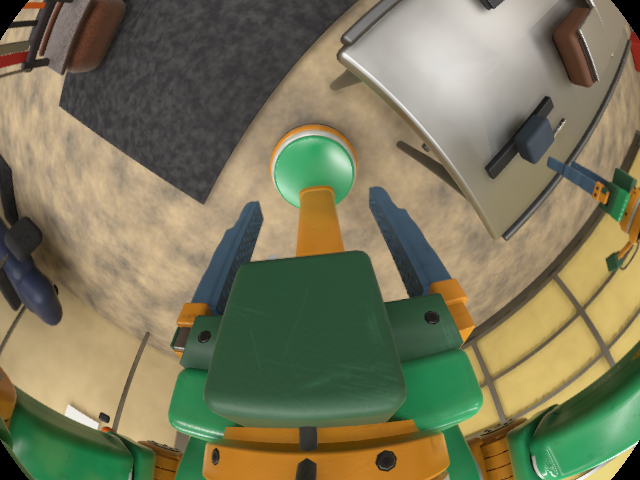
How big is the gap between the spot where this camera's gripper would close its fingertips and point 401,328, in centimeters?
12.5

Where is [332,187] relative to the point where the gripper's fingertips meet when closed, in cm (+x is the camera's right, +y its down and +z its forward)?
(5.9, -20.4, 81.5)

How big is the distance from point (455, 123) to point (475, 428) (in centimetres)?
308.2

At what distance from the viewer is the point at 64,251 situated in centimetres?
135.3

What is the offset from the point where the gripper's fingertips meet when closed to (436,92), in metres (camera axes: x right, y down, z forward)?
(0.191, -0.210, 0.112)

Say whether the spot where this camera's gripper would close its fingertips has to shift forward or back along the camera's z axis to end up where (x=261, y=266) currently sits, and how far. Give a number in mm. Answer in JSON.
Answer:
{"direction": "back", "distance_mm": 117}

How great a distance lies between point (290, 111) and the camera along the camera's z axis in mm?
952

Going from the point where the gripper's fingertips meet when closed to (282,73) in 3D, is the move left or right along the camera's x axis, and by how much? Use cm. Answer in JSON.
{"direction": "left", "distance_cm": 16.4}

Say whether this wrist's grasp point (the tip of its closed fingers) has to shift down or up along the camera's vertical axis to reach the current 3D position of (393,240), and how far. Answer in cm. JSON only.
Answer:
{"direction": "down", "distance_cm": 2.8}

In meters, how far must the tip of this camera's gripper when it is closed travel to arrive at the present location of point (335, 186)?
0.842

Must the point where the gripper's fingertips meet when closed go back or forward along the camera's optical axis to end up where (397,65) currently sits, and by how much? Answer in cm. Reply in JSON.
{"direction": "forward", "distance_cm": 9.2}

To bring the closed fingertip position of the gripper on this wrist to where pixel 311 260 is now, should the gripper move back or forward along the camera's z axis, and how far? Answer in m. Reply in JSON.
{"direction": "back", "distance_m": 0.117}

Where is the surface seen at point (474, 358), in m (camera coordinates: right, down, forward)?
(1.932, 1.482, 2.113)

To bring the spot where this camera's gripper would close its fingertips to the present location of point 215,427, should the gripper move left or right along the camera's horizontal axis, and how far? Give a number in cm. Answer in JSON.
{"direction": "left", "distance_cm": 2.0}

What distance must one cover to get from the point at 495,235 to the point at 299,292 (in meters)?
0.603

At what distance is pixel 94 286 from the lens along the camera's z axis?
165.1 cm

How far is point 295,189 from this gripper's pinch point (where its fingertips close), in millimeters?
843

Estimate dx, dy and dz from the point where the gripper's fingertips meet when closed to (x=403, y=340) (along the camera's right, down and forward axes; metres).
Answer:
(0.026, 0.053, -0.114)

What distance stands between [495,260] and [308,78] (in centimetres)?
198.1

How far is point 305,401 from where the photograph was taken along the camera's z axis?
25 millimetres
